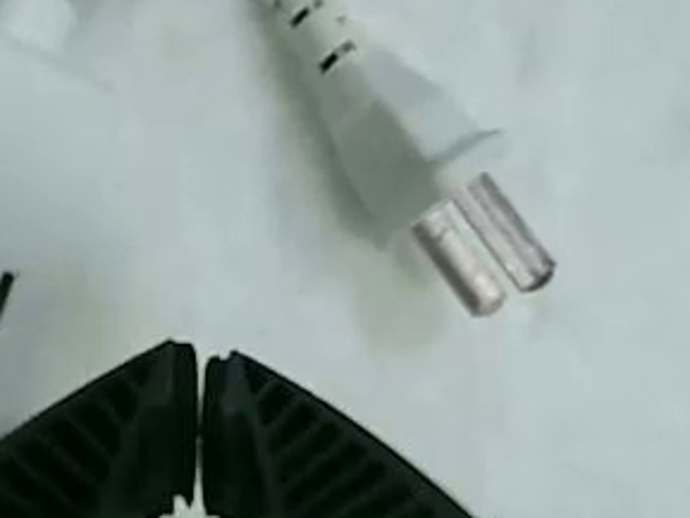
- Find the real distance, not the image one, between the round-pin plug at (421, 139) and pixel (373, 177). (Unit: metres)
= 0.009
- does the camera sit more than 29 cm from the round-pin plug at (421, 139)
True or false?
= False.
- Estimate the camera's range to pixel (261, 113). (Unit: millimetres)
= 146
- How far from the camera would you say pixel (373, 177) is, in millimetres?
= 135
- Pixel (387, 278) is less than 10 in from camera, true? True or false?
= True.
